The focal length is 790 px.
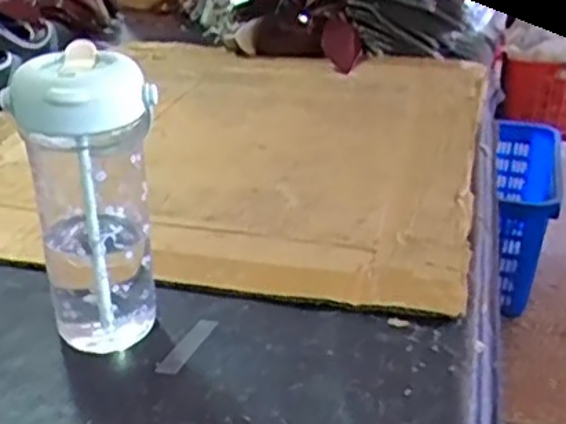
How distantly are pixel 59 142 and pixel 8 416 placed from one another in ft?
0.622

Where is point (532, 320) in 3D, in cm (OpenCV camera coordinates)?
(62.0, 26.9, 199.4)

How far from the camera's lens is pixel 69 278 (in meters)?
0.587

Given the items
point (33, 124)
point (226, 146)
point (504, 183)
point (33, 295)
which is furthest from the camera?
point (504, 183)

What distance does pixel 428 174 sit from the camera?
84.6cm

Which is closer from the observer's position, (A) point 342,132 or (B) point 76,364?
(B) point 76,364

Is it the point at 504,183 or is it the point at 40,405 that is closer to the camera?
the point at 40,405

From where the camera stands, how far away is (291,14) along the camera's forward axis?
1.277 metres

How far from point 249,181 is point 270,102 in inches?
10.35

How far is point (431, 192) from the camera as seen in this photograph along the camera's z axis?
2.671ft

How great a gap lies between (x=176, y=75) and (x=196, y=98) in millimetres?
113

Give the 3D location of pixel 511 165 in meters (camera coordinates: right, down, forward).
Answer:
(0.657, -0.133, 2.306)

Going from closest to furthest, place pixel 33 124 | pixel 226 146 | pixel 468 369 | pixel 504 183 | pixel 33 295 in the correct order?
pixel 33 124
pixel 468 369
pixel 33 295
pixel 226 146
pixel 504 183

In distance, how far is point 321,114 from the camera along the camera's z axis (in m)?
1.047

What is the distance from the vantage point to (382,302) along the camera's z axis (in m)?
0.644

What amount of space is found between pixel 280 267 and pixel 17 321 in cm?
22.6

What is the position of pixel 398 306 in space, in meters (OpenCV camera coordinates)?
(0.092, 0.075, 0.636)

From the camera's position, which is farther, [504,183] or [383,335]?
[504,183]

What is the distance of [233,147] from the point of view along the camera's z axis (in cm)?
96.2

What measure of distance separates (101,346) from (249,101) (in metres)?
0.555

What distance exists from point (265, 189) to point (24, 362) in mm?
337

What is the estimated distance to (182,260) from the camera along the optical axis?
28.56 inches

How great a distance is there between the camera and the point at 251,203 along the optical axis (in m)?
0.799
